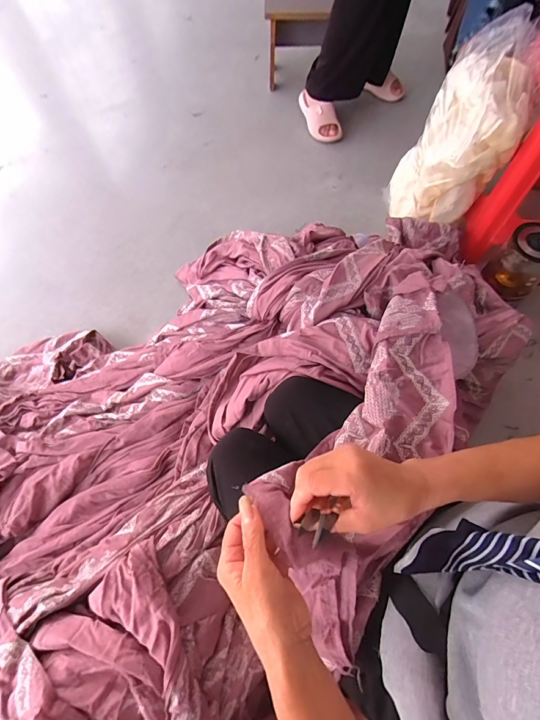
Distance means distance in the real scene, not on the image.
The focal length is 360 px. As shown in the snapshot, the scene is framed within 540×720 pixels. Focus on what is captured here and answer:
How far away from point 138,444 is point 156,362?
17.2 centimetres

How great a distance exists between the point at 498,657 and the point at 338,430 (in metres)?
0.30

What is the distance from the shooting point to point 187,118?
1372 mm

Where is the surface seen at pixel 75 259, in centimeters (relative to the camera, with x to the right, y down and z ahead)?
(-56.7, -28.9, 110.3)

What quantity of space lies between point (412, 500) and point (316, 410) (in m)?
0.24

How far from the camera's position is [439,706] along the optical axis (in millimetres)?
286

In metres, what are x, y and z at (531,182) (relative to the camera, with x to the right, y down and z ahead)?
(0.641, -0.429, 0.862)

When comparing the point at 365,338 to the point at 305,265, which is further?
the point at 305,265

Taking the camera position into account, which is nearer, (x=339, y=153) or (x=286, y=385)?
(x=286, y=385)

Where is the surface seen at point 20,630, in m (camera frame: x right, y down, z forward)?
(-0.341, 0.373, 0.484)

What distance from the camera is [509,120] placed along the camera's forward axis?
29.24 inches

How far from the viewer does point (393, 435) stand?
449 millimetres

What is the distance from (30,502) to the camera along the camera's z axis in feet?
2.10

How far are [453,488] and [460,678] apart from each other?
0.15 m

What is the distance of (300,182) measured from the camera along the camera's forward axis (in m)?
1.21

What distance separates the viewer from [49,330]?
3.240 ft

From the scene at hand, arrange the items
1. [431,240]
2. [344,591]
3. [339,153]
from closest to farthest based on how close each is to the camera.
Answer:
[344,591]
[431,240]
[339,153]

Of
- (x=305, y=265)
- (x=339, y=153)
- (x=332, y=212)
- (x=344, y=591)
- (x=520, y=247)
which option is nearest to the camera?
(x=344, y=591)

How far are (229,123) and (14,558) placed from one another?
1413mm

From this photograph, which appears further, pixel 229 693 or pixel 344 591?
pixel 229 693

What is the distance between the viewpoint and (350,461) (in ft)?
0.93

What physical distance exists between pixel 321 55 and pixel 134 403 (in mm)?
1265

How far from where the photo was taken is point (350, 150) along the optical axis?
1.29 meters
